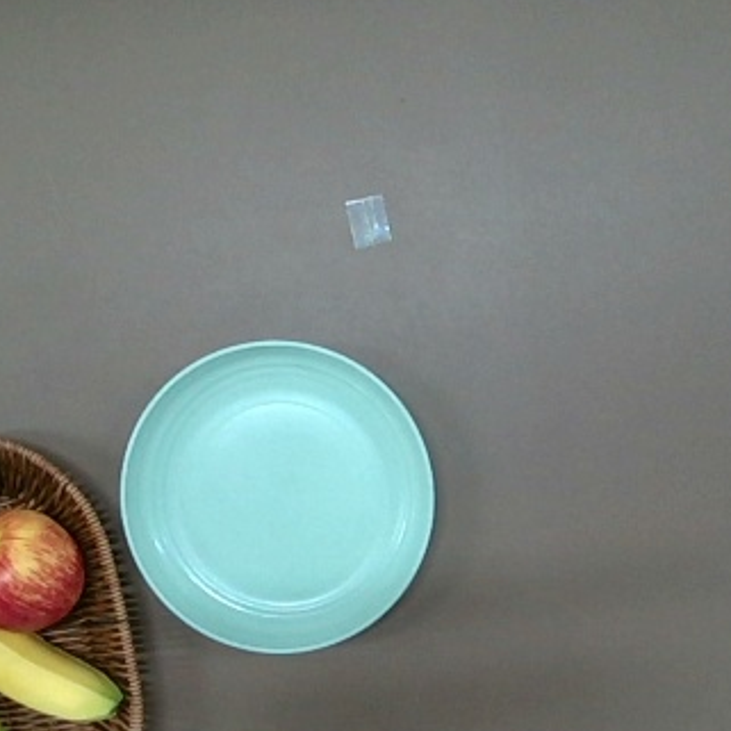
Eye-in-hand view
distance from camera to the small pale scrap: 55.4 cm
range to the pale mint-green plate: 56.8 cm
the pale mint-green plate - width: 19.6 cm
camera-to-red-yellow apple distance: 51.8 cm
